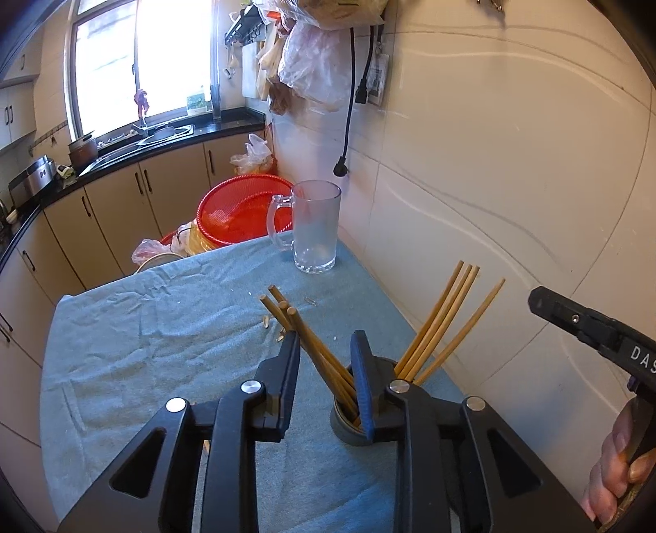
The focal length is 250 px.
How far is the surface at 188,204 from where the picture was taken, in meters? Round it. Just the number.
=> 1.24
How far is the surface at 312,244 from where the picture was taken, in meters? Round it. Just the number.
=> 0.43
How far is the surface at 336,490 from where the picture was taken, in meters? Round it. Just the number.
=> 0.21
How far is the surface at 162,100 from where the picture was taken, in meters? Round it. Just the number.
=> 1.17
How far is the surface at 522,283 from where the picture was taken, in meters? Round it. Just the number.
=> 0.29
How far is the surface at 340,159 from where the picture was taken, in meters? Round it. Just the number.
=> 0.59
